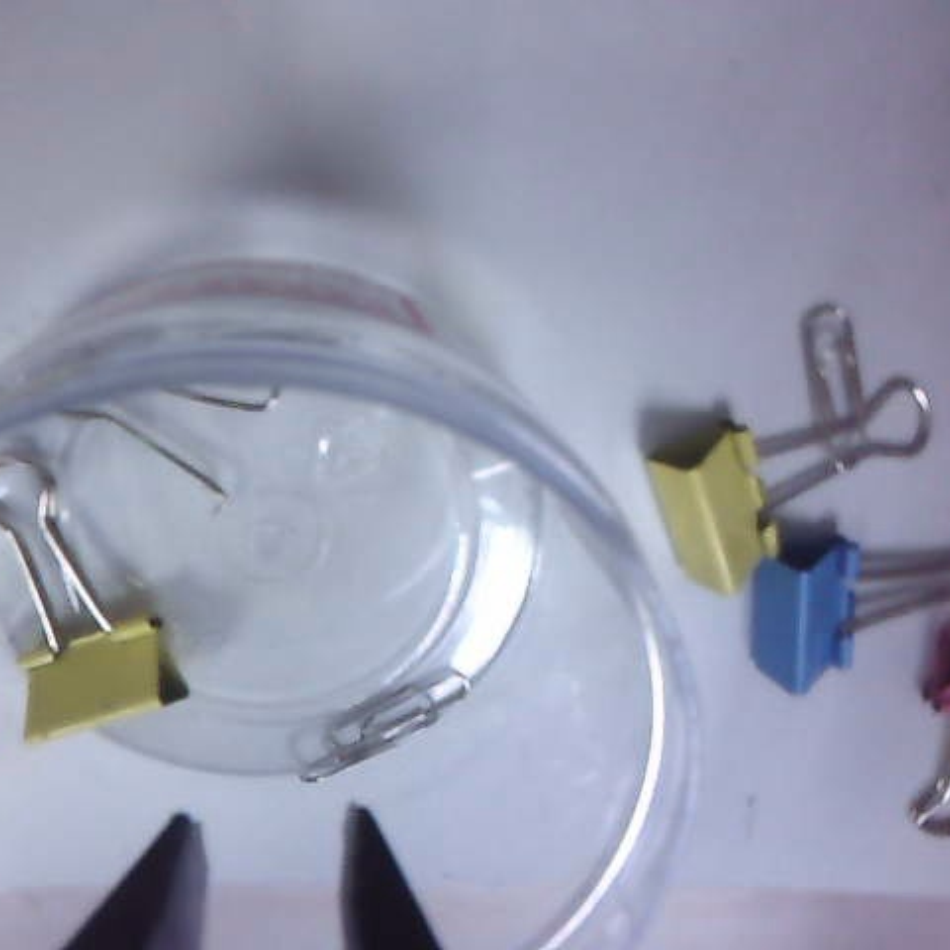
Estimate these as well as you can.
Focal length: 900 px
With image x growing to the right, if the target is the blue clip at [804, 592] and the gripper is at the pink clip at [949, 683], is the error (target x minus gripper x) negative or positive? Return JSON.
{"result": "negative"}

If the robot shifts sideways to the camera's left, does it go away from or toward the pink clip at [949, 683]? Return JSON.
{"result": "away from"}

